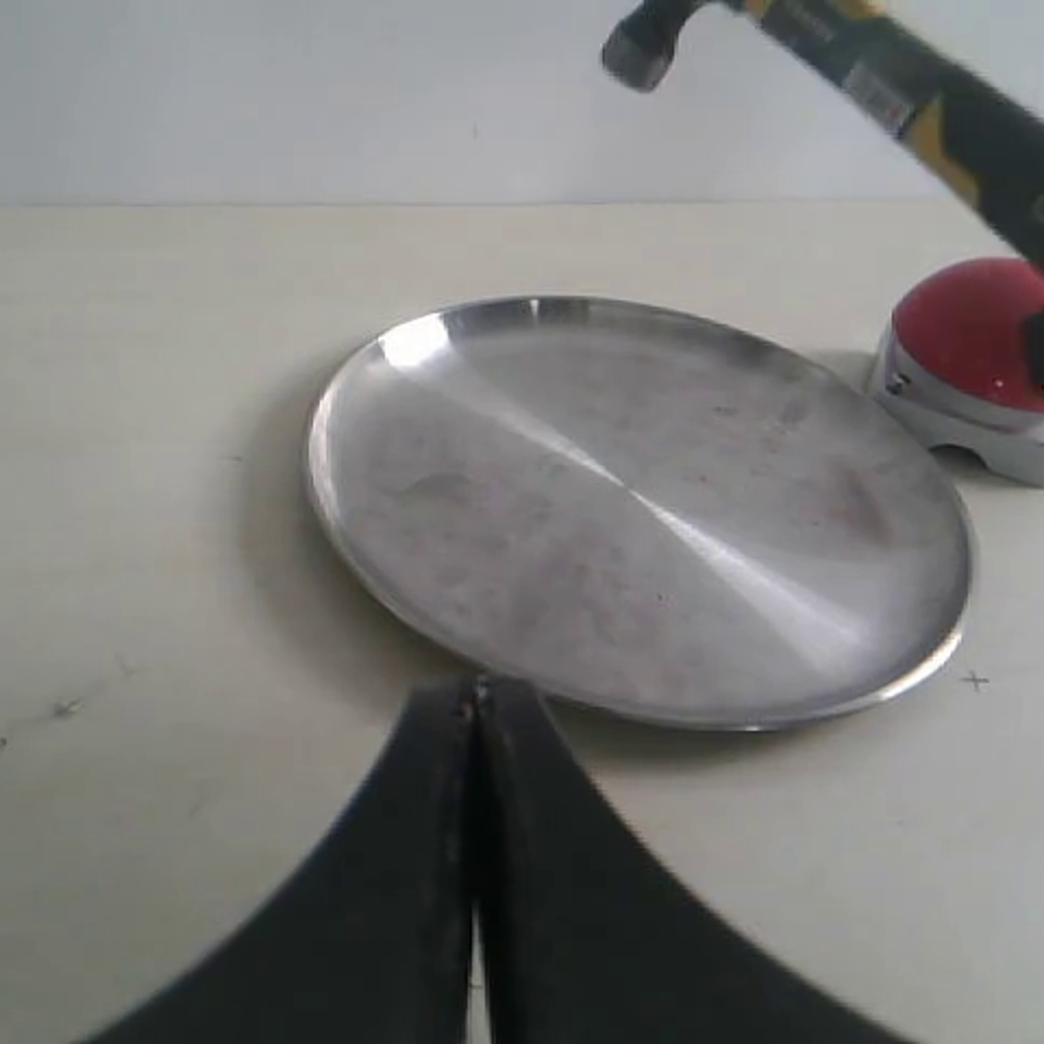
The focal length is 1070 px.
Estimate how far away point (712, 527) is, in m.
0.42
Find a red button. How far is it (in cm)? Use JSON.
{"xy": [958, 325], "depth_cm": 46.3}
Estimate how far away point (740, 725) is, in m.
0.32
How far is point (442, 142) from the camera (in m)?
0.61
